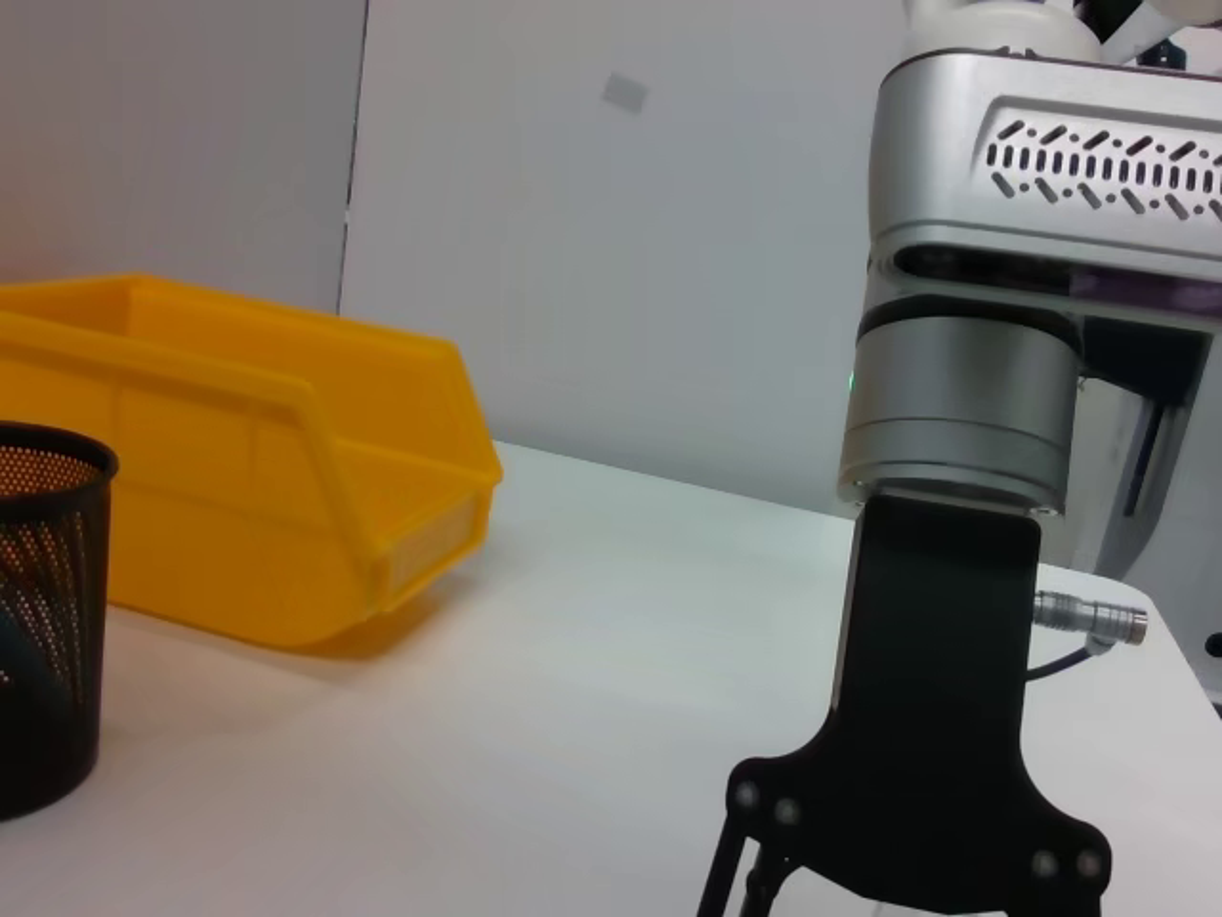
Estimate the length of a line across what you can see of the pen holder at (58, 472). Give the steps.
Actual size ~ 11.9 cm
Edge pixels: (59, 430), (59, 797)
Size in pixels = 797 - 430 = 367 px
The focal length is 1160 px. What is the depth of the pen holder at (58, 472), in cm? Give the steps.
Distance from the camera = focal length * actual size / size in pixels = 1160 * 11.9 / 367 = 37.6 cm
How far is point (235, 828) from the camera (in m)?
0.37
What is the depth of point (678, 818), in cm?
41.6
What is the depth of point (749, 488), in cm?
87.7
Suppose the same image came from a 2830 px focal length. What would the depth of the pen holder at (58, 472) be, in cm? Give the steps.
Distance from the camera = focal length * actual size / size in pixels = 2830 * 11.9 / 367 = 91.8 cm
